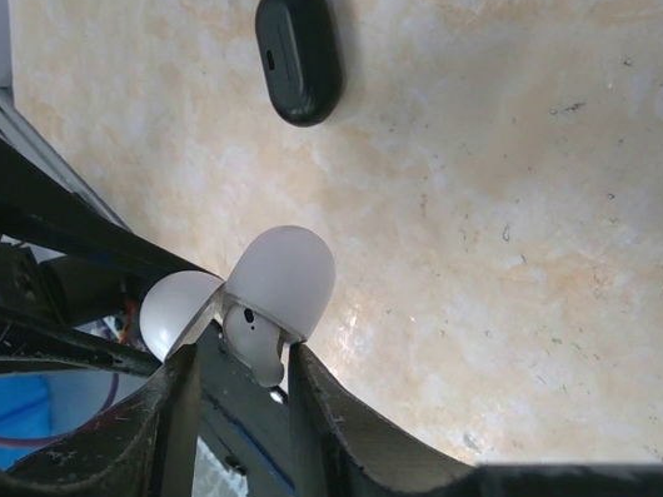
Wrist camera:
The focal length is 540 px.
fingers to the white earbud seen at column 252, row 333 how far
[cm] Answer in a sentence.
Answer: Measured from the fingertips, the white earbud seen at column 252, row 333 is 2.4 cm away.
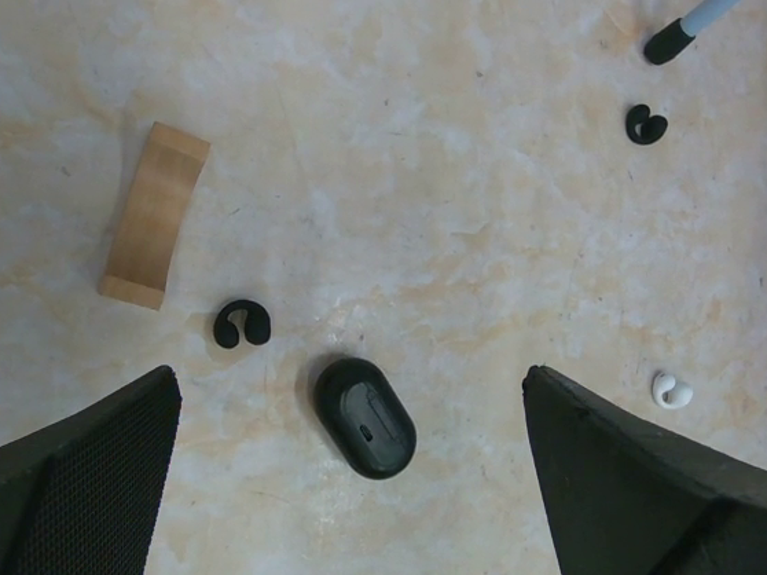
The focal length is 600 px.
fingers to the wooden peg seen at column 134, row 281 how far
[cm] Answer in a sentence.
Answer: Measured from the fingertips, the wooden peg seen at column 134, row 281 is 13.5 cm away.
